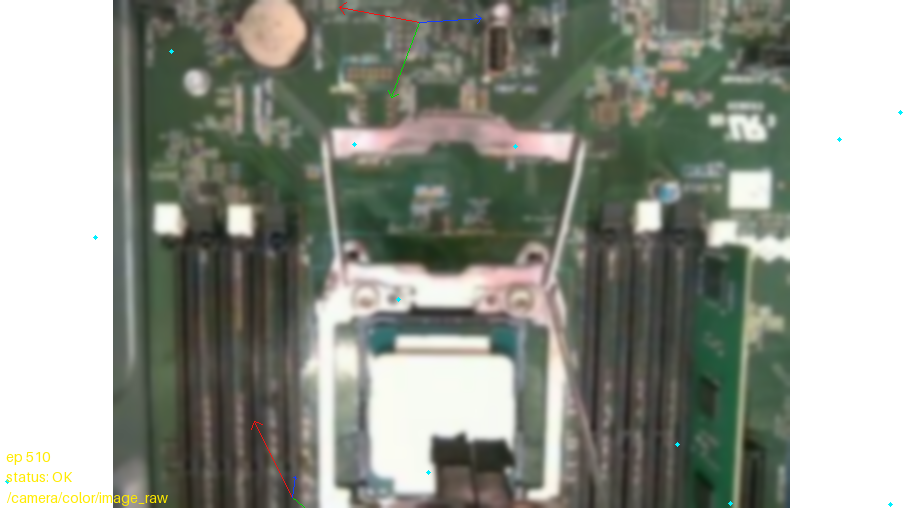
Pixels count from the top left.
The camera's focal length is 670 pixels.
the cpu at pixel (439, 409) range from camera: 204 millimeters
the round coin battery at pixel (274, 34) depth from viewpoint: 190 millimeters
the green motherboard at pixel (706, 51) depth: 201 millimeters
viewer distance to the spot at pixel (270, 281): 203 millimeters
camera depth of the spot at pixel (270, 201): 201 millimeters
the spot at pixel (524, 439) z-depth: 214 millimeters
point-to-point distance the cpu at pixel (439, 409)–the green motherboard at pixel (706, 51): 135 millimeters
